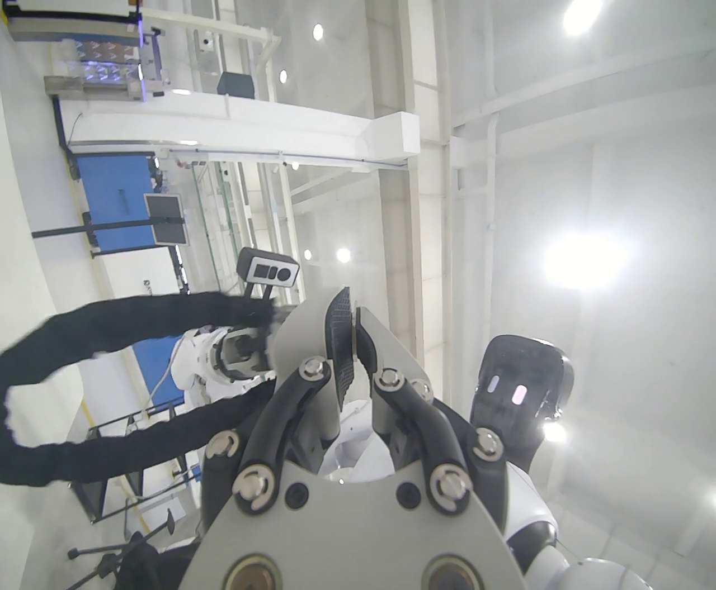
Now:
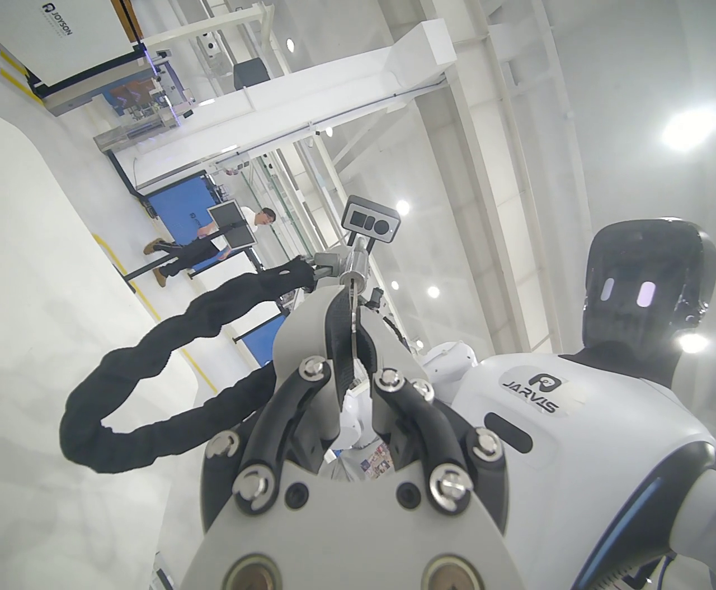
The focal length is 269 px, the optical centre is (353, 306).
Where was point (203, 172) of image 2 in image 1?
[152, 153]
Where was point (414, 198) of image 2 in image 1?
[356, 251]
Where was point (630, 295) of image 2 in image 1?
[508, 393]
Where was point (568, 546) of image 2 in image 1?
out of view
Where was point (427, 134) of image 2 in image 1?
[381, 202]
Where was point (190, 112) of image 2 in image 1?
[161, 93]
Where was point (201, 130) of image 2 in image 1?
[166, 114]
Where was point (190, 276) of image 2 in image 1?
[92, 254]
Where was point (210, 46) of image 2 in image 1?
[205, 41]
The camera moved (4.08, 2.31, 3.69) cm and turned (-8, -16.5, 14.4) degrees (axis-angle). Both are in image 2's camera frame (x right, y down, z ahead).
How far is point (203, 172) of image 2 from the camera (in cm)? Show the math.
Match in image 1: (152, 153)
Lens distortion: too large to triangulate
Estimated depth: about 387.7 cm
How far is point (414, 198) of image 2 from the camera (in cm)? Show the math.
Match in image 1: (356, 251)
Lens distortion: small
With the camera's turn undone = (356, 251) rotated by (8, 16.5, -14.4) degrees = (417, 198)
Disparity in x = 417 - 414 = 3 px, too small to triangulate
Estimated depth: about 482.7 cm
